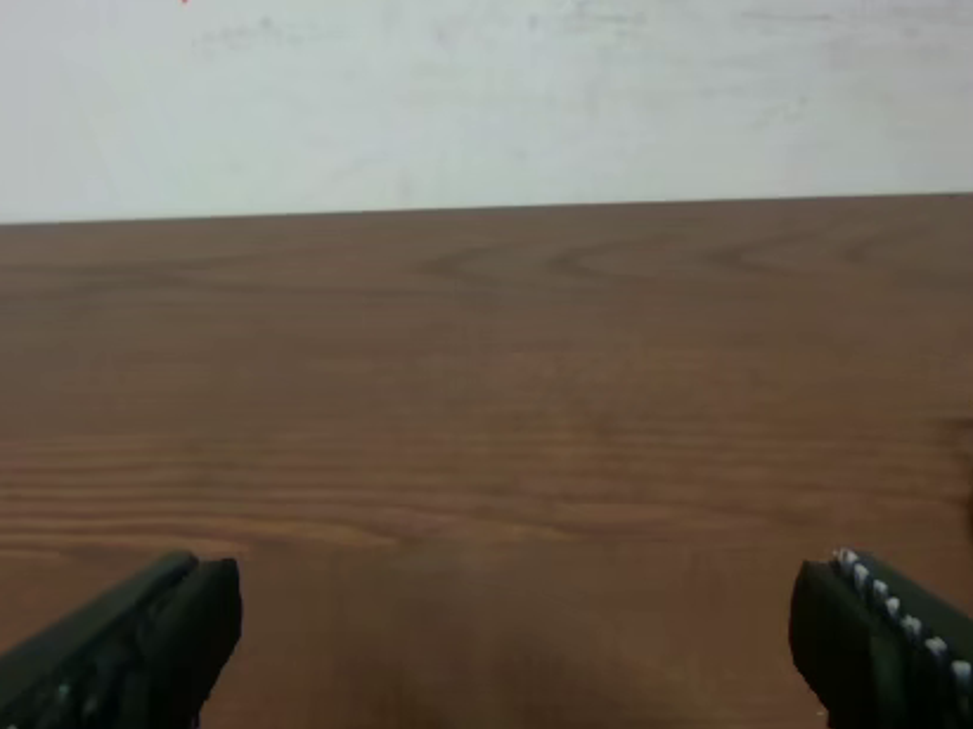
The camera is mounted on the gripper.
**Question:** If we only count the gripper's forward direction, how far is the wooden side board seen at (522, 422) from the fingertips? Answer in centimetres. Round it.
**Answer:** 25

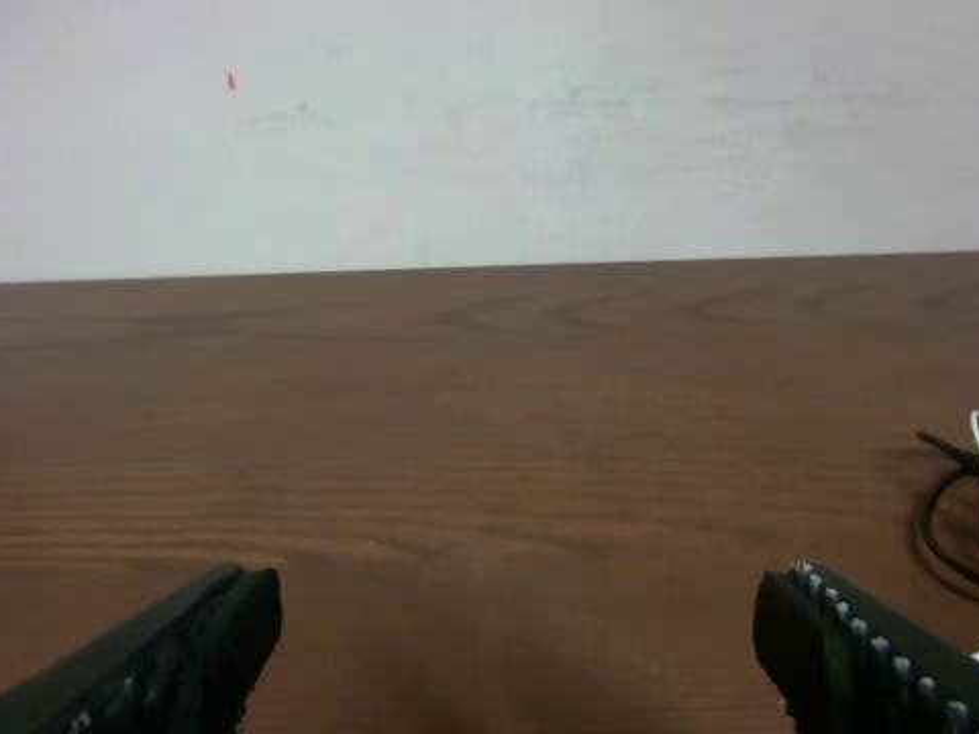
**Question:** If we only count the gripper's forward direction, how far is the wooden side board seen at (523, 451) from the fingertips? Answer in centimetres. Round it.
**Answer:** 25

